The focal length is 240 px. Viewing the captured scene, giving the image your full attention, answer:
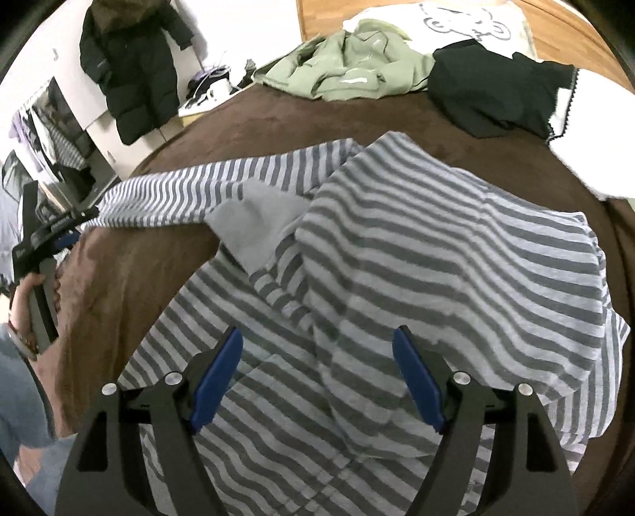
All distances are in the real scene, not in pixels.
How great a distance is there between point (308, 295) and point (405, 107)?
413 millimetres

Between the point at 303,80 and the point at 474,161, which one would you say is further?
the point at 303,80

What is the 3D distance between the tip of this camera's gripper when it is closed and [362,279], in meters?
0.052

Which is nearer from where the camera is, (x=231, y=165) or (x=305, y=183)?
(x=305, y=183)

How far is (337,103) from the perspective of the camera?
16.26 inches

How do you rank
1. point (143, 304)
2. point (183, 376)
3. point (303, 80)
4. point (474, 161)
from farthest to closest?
point (303, 80) → point (474, 161) → point (143, 304) → point (183, 376)

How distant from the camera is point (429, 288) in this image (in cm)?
13.4

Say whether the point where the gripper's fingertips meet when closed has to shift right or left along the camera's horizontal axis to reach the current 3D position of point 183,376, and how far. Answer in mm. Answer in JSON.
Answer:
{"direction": "left", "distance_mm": 47}

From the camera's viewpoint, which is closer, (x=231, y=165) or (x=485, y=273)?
(x=485, y=273)

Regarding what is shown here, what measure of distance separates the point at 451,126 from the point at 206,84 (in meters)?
1.361

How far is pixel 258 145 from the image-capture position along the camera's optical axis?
36.2cm

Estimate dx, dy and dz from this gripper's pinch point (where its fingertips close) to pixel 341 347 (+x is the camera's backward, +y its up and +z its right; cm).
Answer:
(-2.1, -1.6, 1.5)

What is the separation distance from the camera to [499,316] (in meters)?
0.125

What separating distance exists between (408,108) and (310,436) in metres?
0.506

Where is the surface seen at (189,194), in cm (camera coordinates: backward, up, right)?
(-30.4, 10.0, -17.9)

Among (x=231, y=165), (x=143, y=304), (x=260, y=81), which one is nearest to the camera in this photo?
(x=143, y=304)

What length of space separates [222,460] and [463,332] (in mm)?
190

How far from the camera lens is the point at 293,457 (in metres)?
0.130

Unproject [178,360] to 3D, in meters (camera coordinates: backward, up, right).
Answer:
(-0.182, -0.086, -0.123)

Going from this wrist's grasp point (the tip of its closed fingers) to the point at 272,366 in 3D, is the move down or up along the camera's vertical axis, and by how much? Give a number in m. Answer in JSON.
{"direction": "down", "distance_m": 0.040}

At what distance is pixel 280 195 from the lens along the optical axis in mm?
248

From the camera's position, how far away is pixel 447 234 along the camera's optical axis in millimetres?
155

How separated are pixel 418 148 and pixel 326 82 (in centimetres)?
35.9

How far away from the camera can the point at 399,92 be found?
40.1 centimetres

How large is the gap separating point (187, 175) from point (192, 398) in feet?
1.250

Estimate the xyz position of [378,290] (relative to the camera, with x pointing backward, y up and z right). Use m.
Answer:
(-0.152, -0.016, 0.039)

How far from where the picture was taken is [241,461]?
0.130 m
